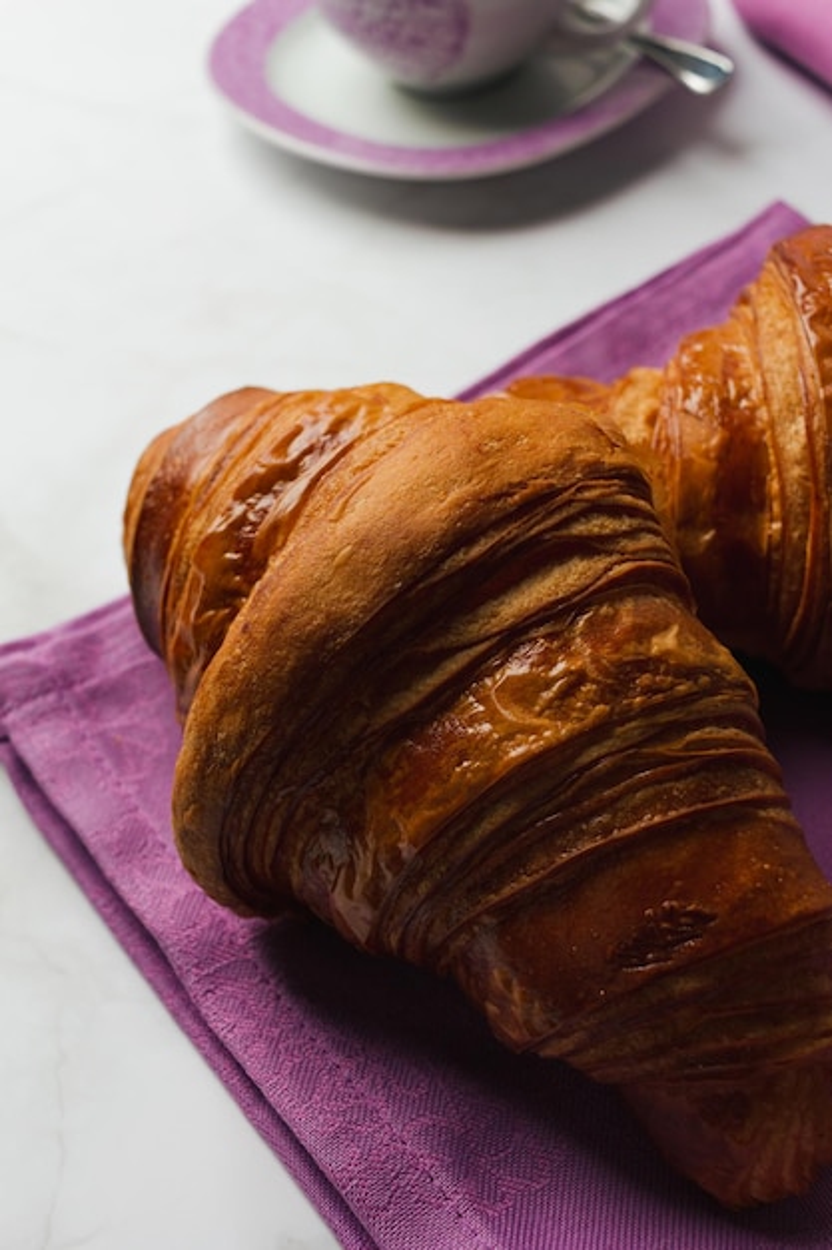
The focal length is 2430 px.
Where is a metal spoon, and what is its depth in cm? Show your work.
Position in the image: (685, 60)
Opposite edges: (625, 36), (727, 80)
Span in the image = √((727 - 625)² + (80 - 36)²) = 111 px
Actual span ≈ 3.8 cm
Distance = focal length · actual span / span in the image = 2430 · 3.8 / 111 = 83.2 cm
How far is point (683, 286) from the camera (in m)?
0.762
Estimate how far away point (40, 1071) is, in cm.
62.1
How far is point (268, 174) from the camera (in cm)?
84.2
